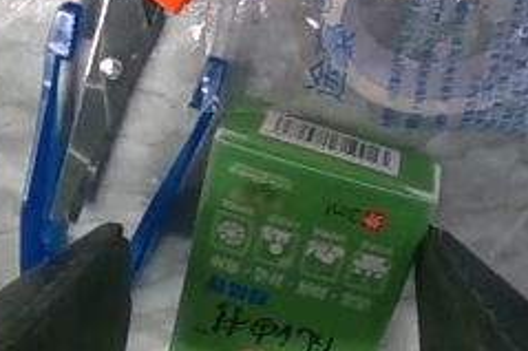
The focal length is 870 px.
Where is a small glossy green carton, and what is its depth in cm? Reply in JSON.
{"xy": [294, 288], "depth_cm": 13.9}
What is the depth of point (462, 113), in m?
0.139
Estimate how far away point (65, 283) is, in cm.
11.4
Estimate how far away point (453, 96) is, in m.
0.138
